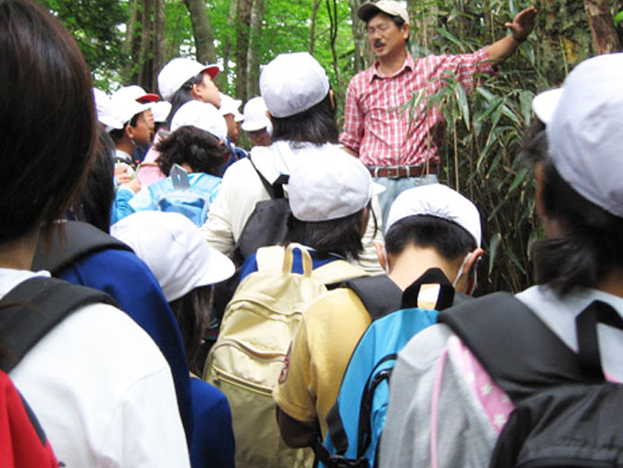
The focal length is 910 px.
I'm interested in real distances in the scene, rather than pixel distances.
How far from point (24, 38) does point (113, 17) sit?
12357 mm

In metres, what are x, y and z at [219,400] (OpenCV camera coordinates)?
(-0.26, 0.48, 2.66)

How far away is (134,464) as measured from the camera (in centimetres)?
128

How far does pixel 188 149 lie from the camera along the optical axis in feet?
16.0

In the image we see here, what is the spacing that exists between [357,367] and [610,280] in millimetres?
919

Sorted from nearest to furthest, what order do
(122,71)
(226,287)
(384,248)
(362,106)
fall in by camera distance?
(384,248) → (226,287) → (362,106) → (122,71)

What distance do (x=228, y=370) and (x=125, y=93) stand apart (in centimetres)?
415

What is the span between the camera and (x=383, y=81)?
5646 millimetres

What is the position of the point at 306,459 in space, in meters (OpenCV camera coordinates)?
(-0.02, 0.72, 2.96)

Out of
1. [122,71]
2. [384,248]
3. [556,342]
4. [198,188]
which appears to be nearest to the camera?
[556,342]

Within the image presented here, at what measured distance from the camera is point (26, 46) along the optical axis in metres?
1.34

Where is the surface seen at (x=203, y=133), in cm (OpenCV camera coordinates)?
(-58, -54, 490)

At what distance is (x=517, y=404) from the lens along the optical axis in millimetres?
1256

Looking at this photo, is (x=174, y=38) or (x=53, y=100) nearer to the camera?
(x=53, y=100)

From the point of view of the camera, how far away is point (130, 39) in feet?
61.0

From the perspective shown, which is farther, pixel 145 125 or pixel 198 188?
pixel 145 125

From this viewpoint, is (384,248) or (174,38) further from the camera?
(174,38)

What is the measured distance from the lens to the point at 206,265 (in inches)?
112

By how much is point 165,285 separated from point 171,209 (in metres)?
1.81

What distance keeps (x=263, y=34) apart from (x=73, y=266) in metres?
17.0

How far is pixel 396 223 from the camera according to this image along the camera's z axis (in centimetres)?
267

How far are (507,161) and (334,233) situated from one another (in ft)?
6.20

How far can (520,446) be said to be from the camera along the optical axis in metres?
1.21
